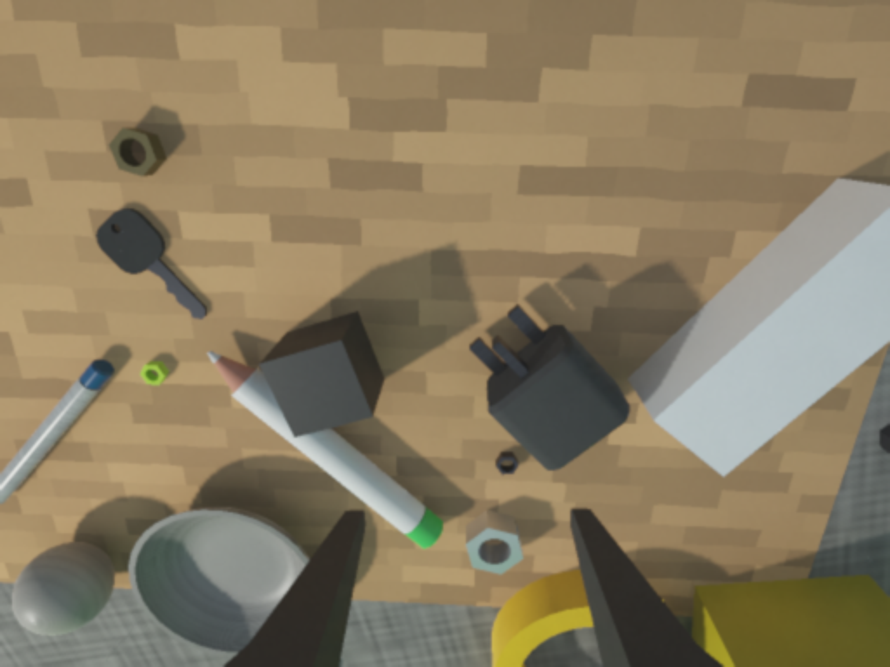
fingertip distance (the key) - 19.6 centimeters
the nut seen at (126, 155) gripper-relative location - Left: 13.3 centimeters / up: 5.9 centimeters / forward: 13.7 centimeters
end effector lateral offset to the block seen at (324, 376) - Left: 5.4 centimeters
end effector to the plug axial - 10.7 centimeters
